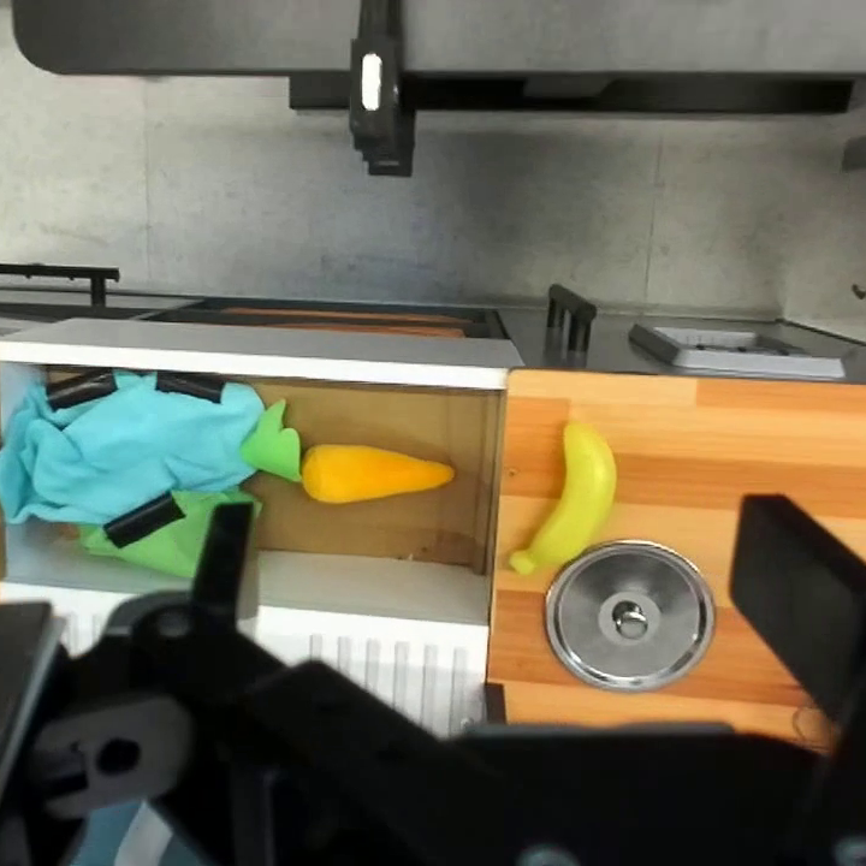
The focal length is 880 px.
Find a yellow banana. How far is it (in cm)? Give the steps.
Pixel: (576, 500)
Edges: (544, 571), (601, 437)
Size in the image = sqrt((601 - 544)**2 + (571 - 437)**2) = 146 px
True size ~ 8.9 cm
Distance from the camera = focal length * true size / size in the image = 880 * 8.9 / 146 = 53.6 cm
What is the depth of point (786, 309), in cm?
106.6
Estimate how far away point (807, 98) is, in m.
0.983
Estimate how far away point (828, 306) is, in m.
1.057
